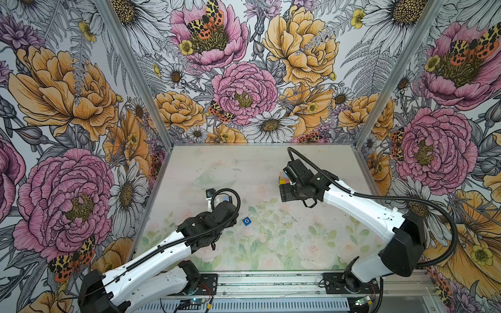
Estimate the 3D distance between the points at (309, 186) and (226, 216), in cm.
25.8
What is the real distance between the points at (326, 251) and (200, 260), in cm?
52.5
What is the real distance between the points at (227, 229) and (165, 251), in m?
0.432
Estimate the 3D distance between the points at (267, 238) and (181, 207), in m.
0.442
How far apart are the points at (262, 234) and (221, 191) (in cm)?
33.4
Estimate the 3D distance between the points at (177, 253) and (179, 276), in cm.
19.2
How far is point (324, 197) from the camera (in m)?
0.553
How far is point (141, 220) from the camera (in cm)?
97.3
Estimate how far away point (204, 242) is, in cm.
53.0
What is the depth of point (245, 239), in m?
0.868
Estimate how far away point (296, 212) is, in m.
0.946
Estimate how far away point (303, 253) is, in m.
0.831
